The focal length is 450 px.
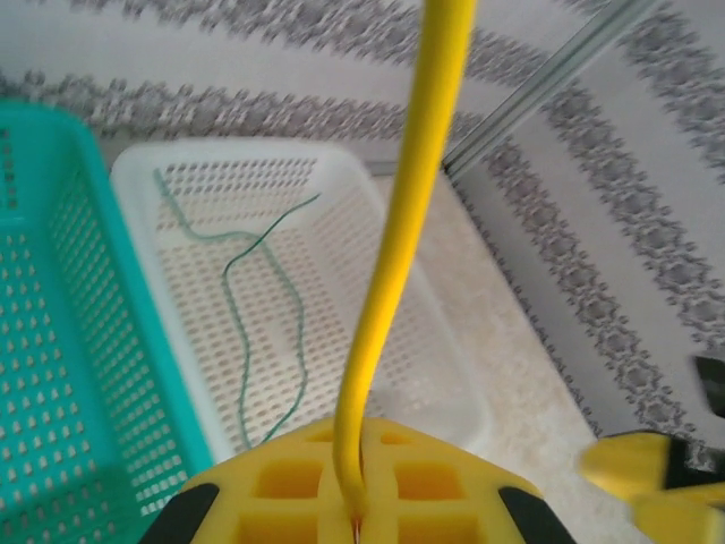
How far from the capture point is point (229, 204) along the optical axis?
1.506 ft

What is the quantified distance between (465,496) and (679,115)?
726 mm

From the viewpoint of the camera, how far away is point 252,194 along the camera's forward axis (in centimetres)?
46.9

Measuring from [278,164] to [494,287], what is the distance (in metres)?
0.426

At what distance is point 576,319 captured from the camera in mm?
752

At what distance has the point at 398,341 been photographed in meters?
0.485

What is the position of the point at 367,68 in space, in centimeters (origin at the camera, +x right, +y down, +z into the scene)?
(1.5, -23.8, 51.1)

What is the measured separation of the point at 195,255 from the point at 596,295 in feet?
2.029

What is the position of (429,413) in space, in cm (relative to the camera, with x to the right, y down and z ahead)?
(7.8, 14.4, 46.6)

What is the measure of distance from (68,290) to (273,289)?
19.0cm

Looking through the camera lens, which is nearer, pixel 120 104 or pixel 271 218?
pixel 120 104

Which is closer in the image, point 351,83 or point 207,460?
point 207,460

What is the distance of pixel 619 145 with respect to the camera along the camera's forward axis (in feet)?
2.155

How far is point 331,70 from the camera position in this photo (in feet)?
1.594

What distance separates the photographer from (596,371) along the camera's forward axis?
742 millimetres

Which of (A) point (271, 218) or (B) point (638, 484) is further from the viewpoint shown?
(A) point (271, 218)

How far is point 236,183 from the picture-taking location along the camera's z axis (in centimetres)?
44.0
